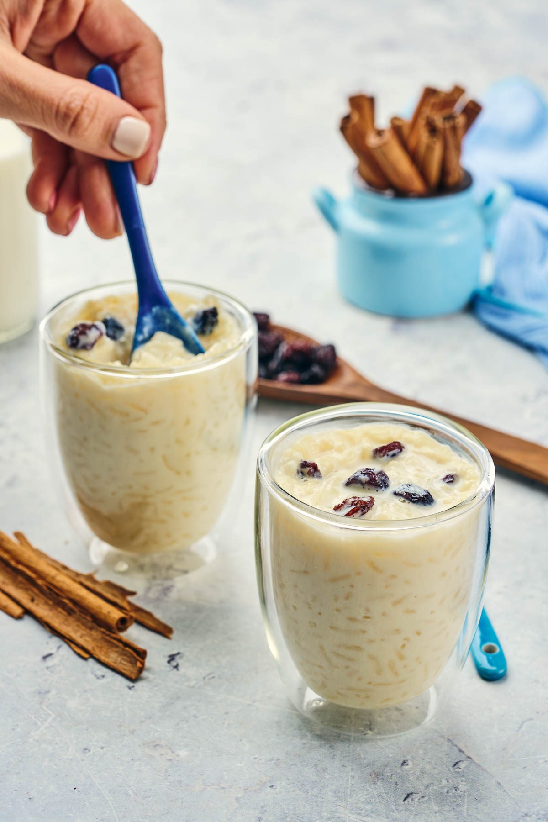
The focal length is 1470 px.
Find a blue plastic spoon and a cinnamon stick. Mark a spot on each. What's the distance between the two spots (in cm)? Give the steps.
Blue plastic spoon: at (139, 250), depth ≈ 55.0 cm
Cinnamon stick: at (106, 592), depth ≈ 53.6 cm
Offset in the image plane ≈ 12.7 cm
Depth offset = 55.0 − 53.6 = 1.4 cm
Straight-line distance = √(offset in the image plane² + depth offset²) = √(12.7² + 1.4²) = 12.8 cm
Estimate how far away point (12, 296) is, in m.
0.713
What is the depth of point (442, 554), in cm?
45.2
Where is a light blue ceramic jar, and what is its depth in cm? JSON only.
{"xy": [412, 246], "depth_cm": 73.9}
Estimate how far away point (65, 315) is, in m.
0.550
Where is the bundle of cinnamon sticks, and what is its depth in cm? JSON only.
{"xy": [413, 141], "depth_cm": 73.1}
